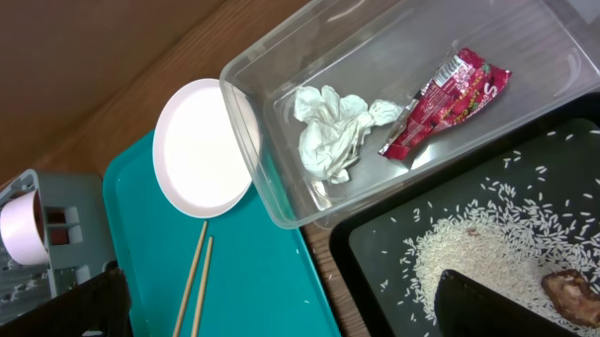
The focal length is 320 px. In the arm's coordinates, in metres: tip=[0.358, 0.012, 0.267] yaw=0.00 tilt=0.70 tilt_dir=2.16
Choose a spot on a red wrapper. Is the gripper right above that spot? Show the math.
Red wrapper: pixel (469, 81)
Spot straight below the gripper: (390, 233)
Offset right in the image: about 0.080 m
Offset up in the image: about 0.148 m
Image right, in the arm's axes = (cos(yaw), sin(yaw)) = (cos(0.00), sin(0.00)) = (1.000, 0.000)
Image up, in the arm's axes = (-sin(yaw), cos(yaw)) = (0.000, 1.000)
Move = offset right * image right + offset up * image up = 0.080 * (1.000, 0.000) + 0.148 * (0.000, 1.000) = (0.080, 0.148) m
Target = tip + move = (0.358, 0.012) + (0.080, 0.148) = (0.438, 0.160) m
Length of the move = sqrt(0.080^2 + 0.148^2) = 0.168 m
Lined up (within 0.02 m)? 0.168 >= 0.02, so no
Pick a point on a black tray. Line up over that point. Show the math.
Black tray: pixel (359, 268)
Spot straight below the gripper: (390, 233)
Offset right in the image: about -0.035 m
Offset up in the image: about -0.039 m
Image right, in the arm's axes = (cos(yaw), sin(yaw)) = (cos(0.00), sin(0.00)) = (1.000, 0.000)
Image up, in the arm's axes = (-sin(yaw), cos(yaw)) = (0.000, 1.000)
Move = offset right * image right + offset up * image up = -0.035 * (1.000, 0.000) + (-0.039) * (0.000, 1.000) = (-0.035, -0.039) m
Target = tip + move = (0.358, 0.012) + (-0.035, -0.039) = (0.323, -0.027) m
Length of the move = sqrt((-0.035)^2 + (-0.039)^2) = 0.052 m
Lined up already (within 0.02 m)? 0.052 >= 0.02, so no
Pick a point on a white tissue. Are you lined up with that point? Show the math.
White tissue: pixel (339, 119)
Spot straight below the gripper: (390, 233)
Offset right in the image: about -0.049 m
Offset up in the image: about 0.125 m
Image right, in the arm's axes = (cos(yaw), sin(yaw)) = (cos(0.00), sin(0.00)) = (1.000, 0.000)
Image up, in the arm's axes = (-sin(yaw), cos(yaw)) = (0.000, 1.000)
Move = offset right * image right + offset up * image up = -0.049 * (1.000, 0.000) + 0.125 * (0.000, 1.000) = (-0.049, 0.125) m
Target = tip + move = (0.358, 0.012) + (-0.049, 0.125) = (0.309, 0.137) m
Length of the move = sqrt((-0.049)^2 + 0.125^2) = 0.134 m
Lined up (within 0.02 m)? 0.134 >= 0.02, so no
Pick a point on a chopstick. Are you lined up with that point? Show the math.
Chopstick: pixel (199, 248)
Spot straight below the gripper: (390, 233)
Offset right in the image: about -0.254 m
Offset up in the image: about -0.029 m
Image right, in the arm's axes = (cos(yaw), sin(yaw)) = (cos(0.00), sin(0.00)) = (1.000, 0.000)
Image up, in the arm's axes = (-sin(yaw), cos(yaw)) = (0.000, 1.000)
Move = offset right * image right + offset up * image up = -0.254 * (1.000, 0.000) + (-0.029) * (0.000, 1.000) = (-0.254, -0.029) m
Target = tip + move = (0.358, 0.012) + (-0.254, -0.029) = (0.104, -0.017) m
Length of the move = sqrt((-0.254)^2 + (-0.029)^2) = 0.256 m
Lined up (within 0.02 m)? 0.256 >= 0.02, so no
